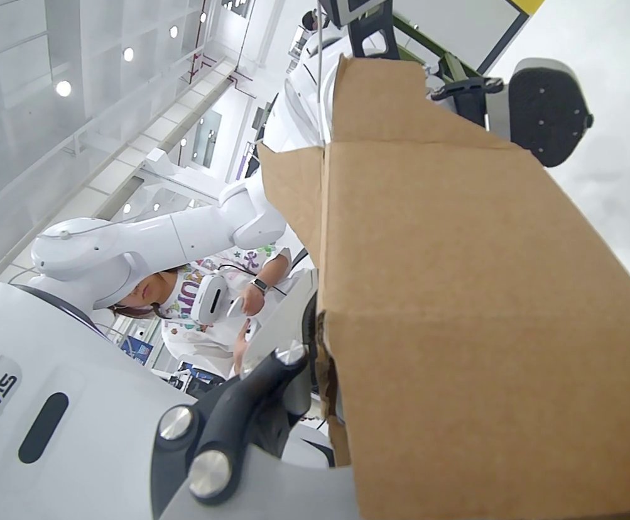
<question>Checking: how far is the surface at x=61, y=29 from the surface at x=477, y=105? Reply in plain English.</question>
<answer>roughly 6.271 m</answer>
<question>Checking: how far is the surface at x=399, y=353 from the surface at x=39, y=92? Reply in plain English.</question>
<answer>roughly 6.222 m</answer>
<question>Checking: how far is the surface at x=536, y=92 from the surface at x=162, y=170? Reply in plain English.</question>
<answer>roughly 6.803 m</answer>
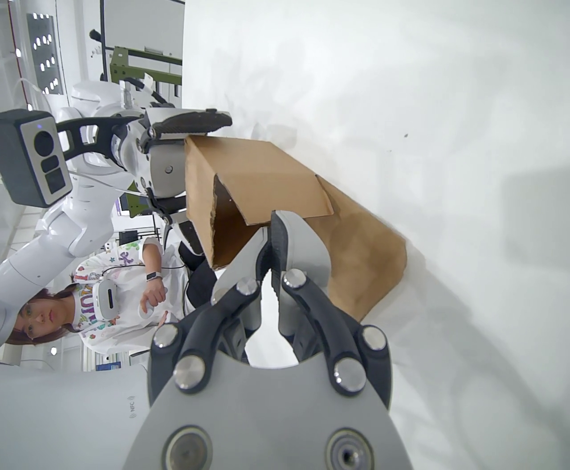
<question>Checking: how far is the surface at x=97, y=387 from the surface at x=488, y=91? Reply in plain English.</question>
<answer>roughly 0.633 m</answer>
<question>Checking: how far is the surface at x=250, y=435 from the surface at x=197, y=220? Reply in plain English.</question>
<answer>roughly 0.155 m</answer>
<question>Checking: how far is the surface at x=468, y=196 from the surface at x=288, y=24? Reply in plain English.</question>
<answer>roughly 0.188 m</answer>
